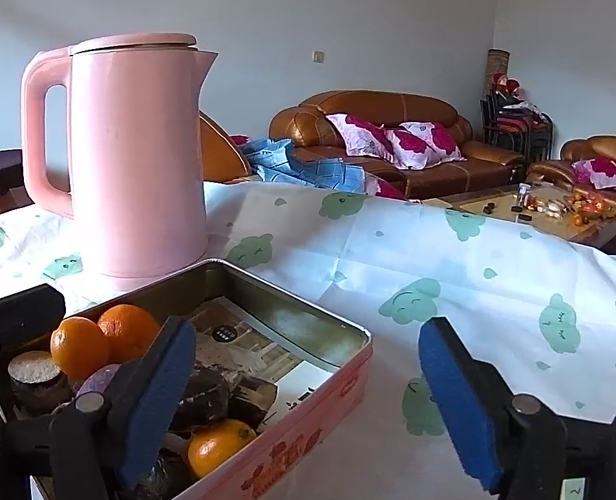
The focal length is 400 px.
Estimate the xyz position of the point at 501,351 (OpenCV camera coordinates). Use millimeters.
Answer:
(157, 85, 289)

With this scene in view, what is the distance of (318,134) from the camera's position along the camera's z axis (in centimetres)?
249.2

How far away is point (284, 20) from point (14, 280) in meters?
2.736

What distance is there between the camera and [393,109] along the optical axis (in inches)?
117.53

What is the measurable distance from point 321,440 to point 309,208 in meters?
0.269

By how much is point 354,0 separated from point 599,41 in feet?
8.605

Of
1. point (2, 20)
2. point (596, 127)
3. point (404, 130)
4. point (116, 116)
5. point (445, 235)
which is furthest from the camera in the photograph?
point (596, 127)

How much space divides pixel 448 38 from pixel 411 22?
587 mm

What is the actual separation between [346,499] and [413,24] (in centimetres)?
380.0

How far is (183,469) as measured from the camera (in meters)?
0.162

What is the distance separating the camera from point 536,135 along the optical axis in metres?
3.401

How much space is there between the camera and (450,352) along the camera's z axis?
90 mm

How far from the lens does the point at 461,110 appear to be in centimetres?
384.6

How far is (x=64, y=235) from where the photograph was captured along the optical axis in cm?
41.0

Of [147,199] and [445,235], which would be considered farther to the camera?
[445,235]

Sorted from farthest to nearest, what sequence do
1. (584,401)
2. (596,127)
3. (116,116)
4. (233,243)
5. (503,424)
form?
(596,127) > (233,243) > (116,116) > (584,401) > (503,424)

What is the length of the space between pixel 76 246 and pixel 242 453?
360 mm

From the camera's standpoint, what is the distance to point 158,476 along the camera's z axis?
152 millimetres

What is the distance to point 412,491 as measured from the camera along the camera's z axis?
0.179 metres

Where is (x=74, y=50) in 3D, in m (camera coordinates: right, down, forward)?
(-0.208, -0.172, 0.274)

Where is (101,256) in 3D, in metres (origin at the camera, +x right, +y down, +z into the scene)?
(-0.193, 0.009, 0.337)

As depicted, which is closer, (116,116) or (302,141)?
(116,116)

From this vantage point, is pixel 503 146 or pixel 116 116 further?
pixel 503 146
